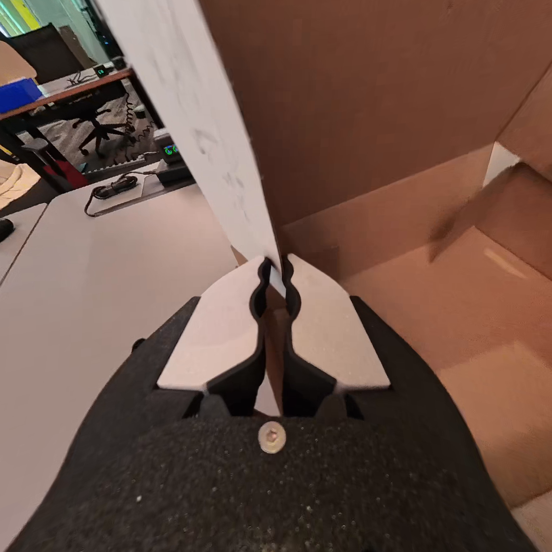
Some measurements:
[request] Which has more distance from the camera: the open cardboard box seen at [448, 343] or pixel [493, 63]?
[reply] the open cardboard box seen at [448, 343]
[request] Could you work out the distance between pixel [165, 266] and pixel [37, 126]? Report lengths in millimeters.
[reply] 2549 millimeters
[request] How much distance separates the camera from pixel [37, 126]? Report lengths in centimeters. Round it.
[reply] 185 centimeters
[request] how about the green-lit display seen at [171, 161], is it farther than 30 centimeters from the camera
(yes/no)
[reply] yes
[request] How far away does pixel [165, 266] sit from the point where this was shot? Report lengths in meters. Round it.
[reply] 0.39 meters
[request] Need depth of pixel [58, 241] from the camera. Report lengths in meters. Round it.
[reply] 0.50 meters
